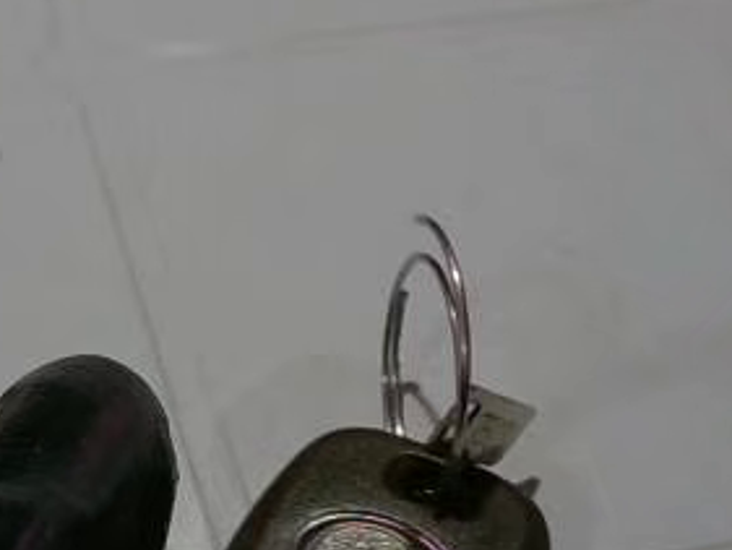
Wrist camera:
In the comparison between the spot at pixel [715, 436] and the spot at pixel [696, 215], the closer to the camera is the spot at pixel [715, 436].
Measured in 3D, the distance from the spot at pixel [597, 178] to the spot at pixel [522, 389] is 2 inches.
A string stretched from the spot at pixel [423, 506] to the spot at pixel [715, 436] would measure 2 inches.
